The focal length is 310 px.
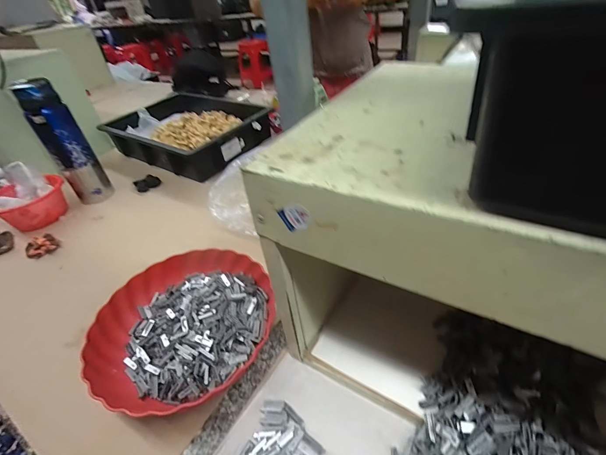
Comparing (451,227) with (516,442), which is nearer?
(451,227)

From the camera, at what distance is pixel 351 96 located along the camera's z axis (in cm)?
32.6

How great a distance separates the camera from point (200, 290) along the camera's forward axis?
0.50 m

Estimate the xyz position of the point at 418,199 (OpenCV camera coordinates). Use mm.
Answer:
(67, -16, 180)

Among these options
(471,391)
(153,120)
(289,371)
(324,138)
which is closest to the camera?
(324,138)

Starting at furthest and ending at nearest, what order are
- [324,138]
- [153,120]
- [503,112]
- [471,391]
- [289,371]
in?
[153,120]
[289,371]
[471,391]
[324,138]
[503,112]

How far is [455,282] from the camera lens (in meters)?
0.19

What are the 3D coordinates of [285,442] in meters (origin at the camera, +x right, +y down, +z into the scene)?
(-0.019, 0.227, 0.332)

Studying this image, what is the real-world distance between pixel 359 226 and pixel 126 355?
39.2 cm

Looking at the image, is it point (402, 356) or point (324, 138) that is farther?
point (402, 356)

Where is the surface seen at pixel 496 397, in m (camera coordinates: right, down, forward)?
(0.181, 0.160, 0.295)

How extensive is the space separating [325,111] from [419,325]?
0.959 ft

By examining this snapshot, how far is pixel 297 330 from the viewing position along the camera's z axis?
14.27 inches

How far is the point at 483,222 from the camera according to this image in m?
0.16

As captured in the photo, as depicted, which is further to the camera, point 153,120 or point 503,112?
point 153,120

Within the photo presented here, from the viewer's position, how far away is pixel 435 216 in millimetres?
171

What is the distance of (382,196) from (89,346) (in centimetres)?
41.4

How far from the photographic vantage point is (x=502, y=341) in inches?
13.78

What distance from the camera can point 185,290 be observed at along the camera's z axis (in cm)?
50.2

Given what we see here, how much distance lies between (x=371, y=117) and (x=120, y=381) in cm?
42.1

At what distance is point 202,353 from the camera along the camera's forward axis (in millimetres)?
396

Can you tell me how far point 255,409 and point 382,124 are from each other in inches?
13.13

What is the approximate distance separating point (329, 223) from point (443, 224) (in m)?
0.07
